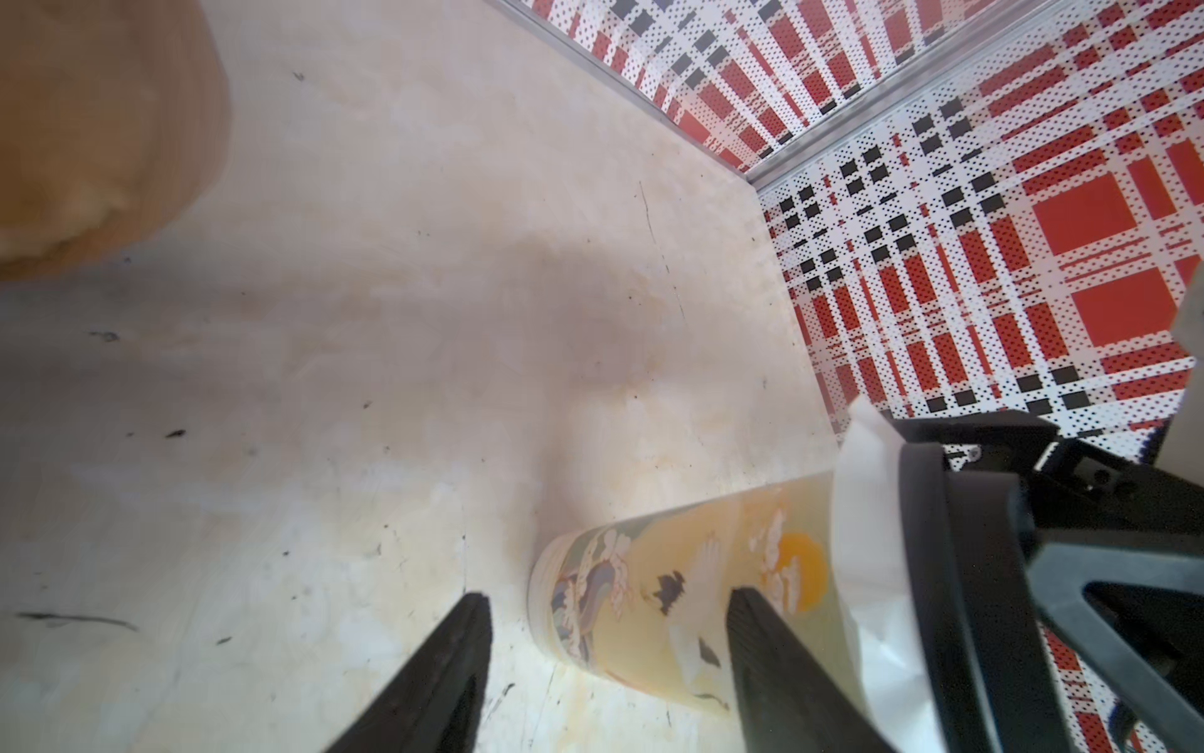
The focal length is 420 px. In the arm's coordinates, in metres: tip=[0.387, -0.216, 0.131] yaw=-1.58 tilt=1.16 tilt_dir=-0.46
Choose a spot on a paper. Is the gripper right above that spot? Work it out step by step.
Paper: at (866, 521)
Going straight down, the gripper lands at: (397, 615)
Gap right in the image ~ 0.046 m
Gap up in the image ~ 0.017 m
Image right, in the arm's axes = (cos(yaw), sin(yaw)) = (cos(-1.58), sin(-1.58)) = (-0.009, -1.000)
Image up, in the arm's axes = (-sin(yaw), cos(yaw)) = (1.000, -0.009)
Move = gap right * image right + gap up * image up = 0.046 * (-0.009, -1.000) + 0.017 * (1.000, -0.009) = (0.017, -0.046) m
Target = tip + move = (0.387, -0.216) + (0.017, -0.046) = (0.404, -0.262) m
Distance to move = sqrt(0.017**2 + (-0.046)**2) = 0.049 m
Lined up (within 0.02 m)? 0.049 >= 0.02, so no
